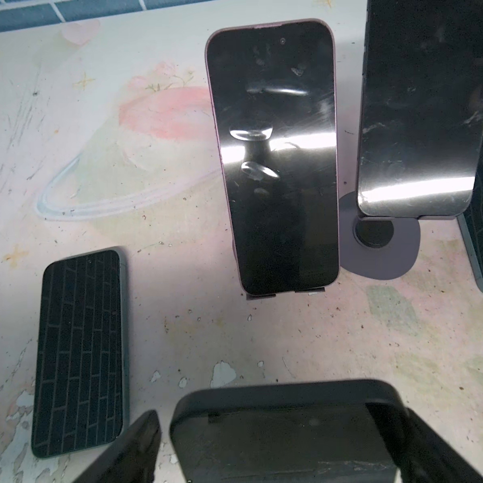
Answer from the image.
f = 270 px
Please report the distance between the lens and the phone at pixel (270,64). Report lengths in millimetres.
~149 mm.
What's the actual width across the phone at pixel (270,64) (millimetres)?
~70 mm.
